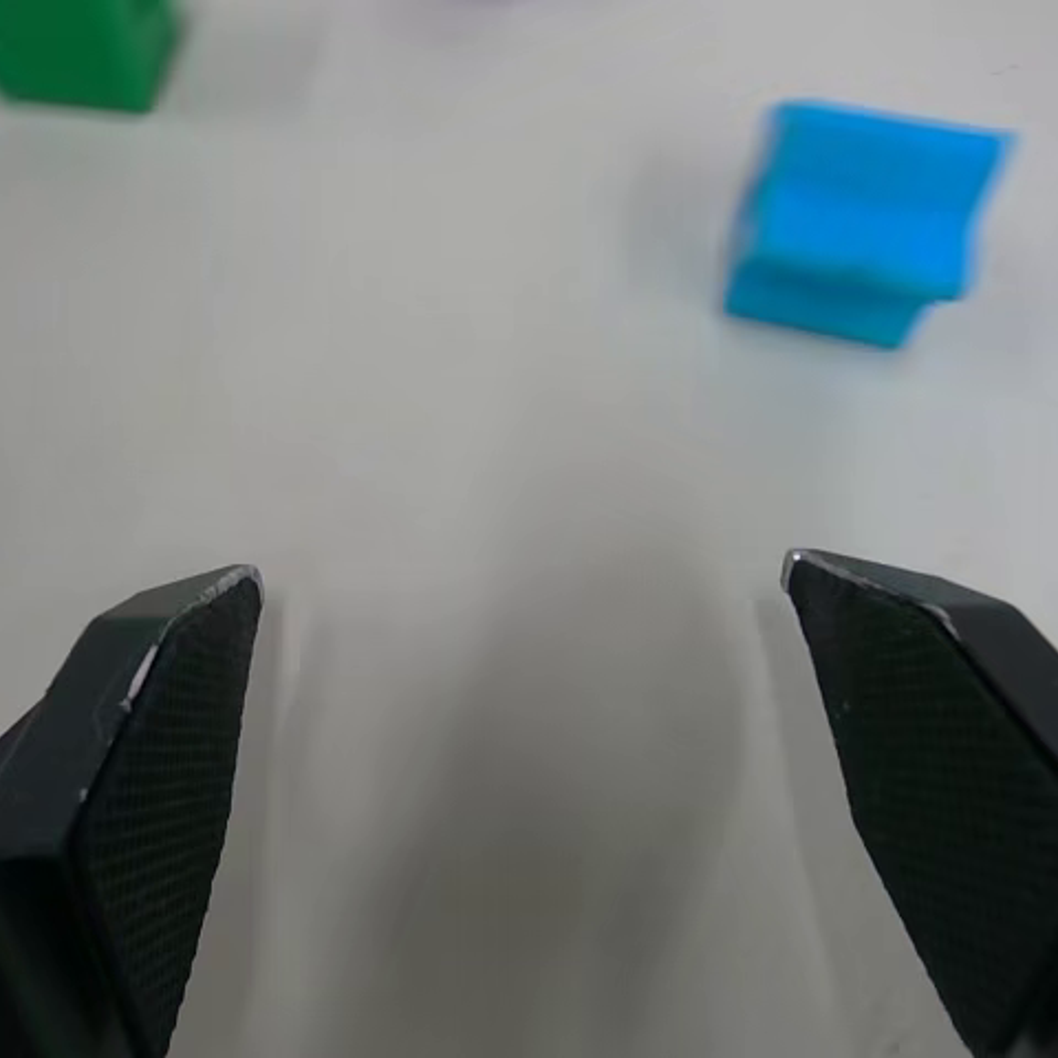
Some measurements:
In the real world, how wide is the blue block at 865,221? A rough figure will do.
3 cm
Which is nearest the camera out of the blue block at 865,221 and the green block at 67,47?
the blue block
